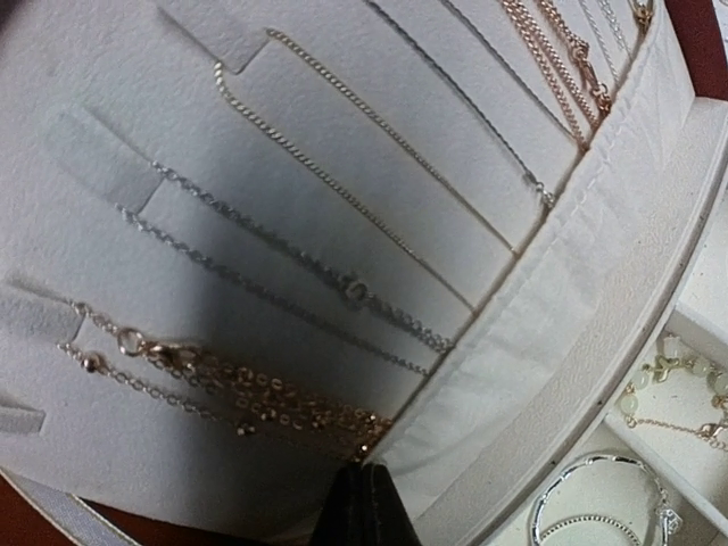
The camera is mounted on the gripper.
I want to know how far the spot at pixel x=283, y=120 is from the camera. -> It's roughly 2.2 in from the lens.
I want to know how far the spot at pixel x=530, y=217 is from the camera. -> It's roughly 3.3 in from the lens.
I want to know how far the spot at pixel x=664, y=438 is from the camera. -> It's roughly 4.7 in from the lens.
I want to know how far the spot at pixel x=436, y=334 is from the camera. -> It's roughly 3.3 in from the lens.
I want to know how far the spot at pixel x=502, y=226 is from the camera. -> It's roughly 3.2 in from the lens.
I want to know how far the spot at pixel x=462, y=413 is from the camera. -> It's roughly 3.8 in from the lens.
